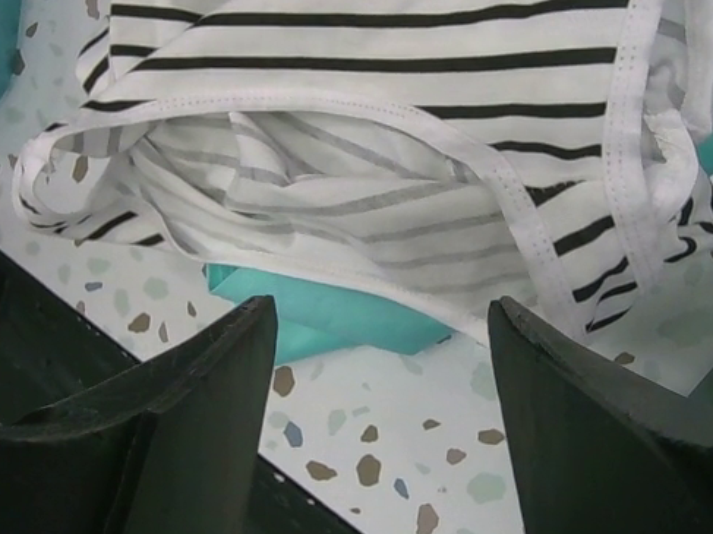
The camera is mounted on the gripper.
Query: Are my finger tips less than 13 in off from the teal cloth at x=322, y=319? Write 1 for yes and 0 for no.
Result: 1
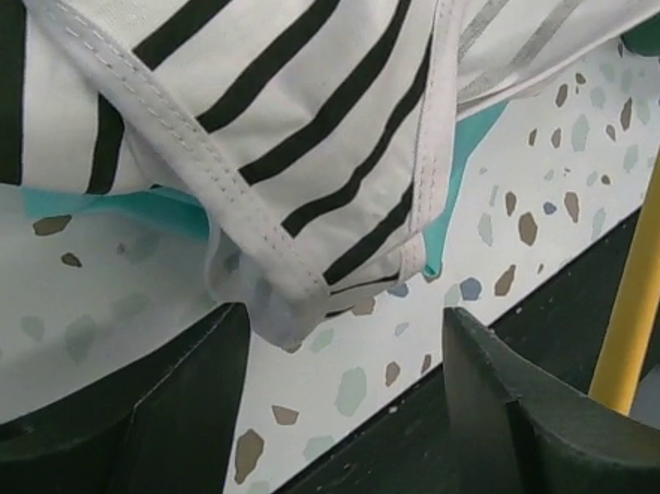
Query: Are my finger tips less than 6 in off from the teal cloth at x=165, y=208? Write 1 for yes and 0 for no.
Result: 1
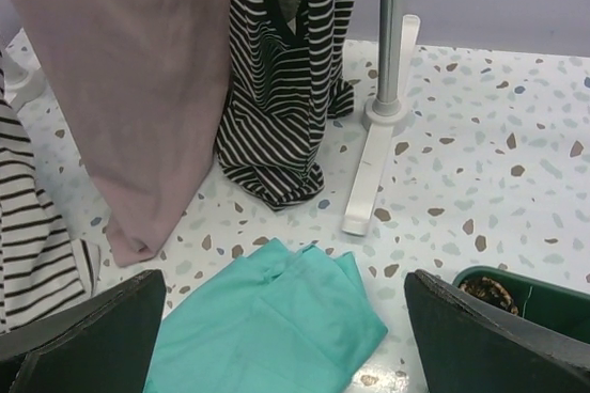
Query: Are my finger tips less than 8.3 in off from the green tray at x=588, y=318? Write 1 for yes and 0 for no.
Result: 0
